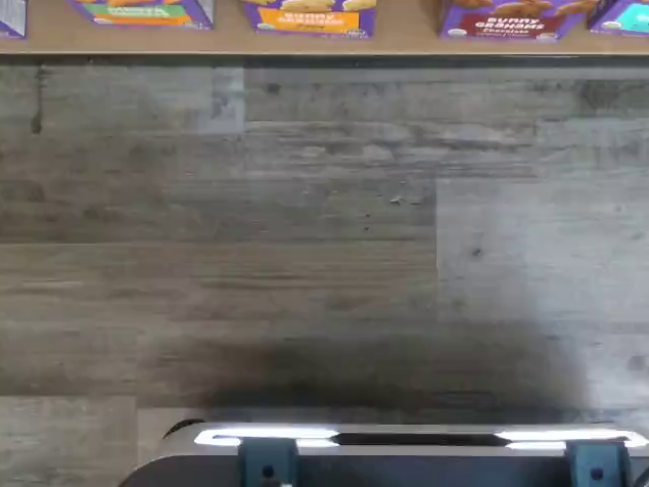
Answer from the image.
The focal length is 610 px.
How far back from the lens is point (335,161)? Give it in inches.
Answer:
31.4 in.
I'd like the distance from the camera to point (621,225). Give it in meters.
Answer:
0.782 m.
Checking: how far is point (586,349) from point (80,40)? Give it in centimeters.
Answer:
72.4 cm.
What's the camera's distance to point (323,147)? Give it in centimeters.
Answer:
79.8 cm.
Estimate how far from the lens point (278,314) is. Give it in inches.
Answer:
31.5 in.
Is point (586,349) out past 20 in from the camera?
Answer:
Yes.
